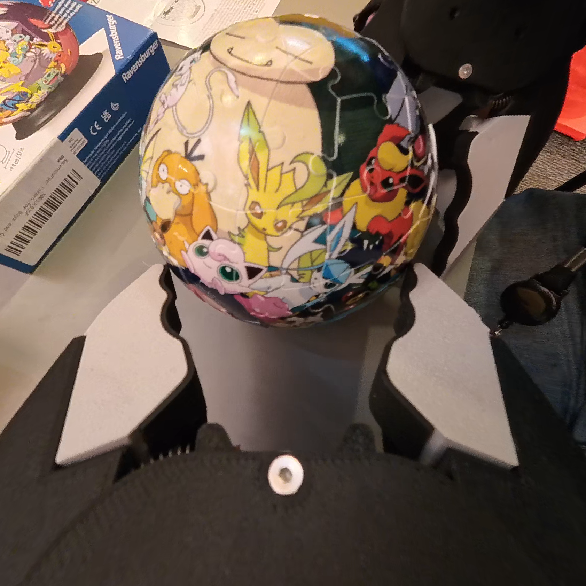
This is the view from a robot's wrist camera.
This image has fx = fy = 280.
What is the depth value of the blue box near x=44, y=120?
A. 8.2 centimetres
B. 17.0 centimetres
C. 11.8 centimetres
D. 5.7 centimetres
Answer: B
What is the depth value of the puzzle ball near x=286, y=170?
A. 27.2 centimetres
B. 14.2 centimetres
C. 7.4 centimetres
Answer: C
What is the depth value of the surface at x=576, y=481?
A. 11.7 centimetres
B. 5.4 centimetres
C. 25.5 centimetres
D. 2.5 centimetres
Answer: B
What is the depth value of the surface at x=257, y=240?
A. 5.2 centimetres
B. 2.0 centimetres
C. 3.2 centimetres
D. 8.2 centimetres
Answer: D
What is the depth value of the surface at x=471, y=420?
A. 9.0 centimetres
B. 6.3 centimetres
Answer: B
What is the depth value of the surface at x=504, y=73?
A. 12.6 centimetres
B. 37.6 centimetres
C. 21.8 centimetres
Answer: A
